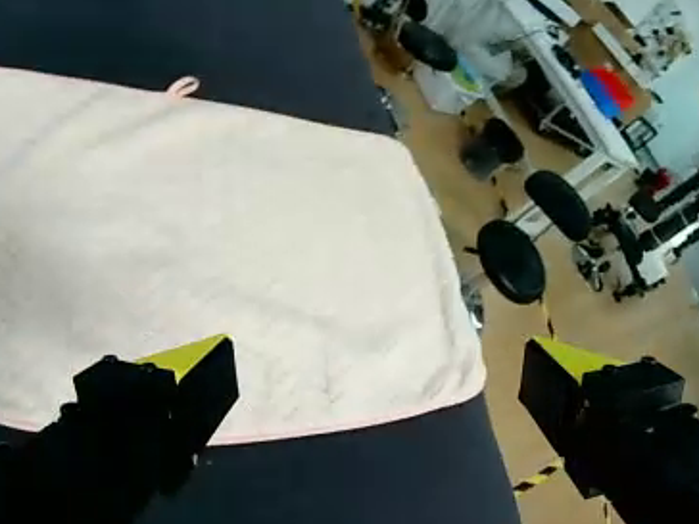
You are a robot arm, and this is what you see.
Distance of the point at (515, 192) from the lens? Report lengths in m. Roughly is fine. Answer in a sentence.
The point at (515, 192) has a depth from the camera of 2.01 metres.

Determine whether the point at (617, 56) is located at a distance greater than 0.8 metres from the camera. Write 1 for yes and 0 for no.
1

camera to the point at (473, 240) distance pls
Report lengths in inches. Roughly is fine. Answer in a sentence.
Looking through the camera, the point at (473, 240) is about 65 inches away.

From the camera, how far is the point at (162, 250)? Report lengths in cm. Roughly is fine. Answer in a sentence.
In this image, the depth of the point at (162, 250) is roughly 31 centimetres.

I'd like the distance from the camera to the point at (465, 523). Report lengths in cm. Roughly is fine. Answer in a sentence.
The z-distance from the camera to the point at (465, 523) is 32 centimetres.

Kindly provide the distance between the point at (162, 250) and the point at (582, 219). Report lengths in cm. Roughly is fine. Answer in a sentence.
The vector from the point at (162, 250) to the point at (582, 219) has a length of 124 centimetres.

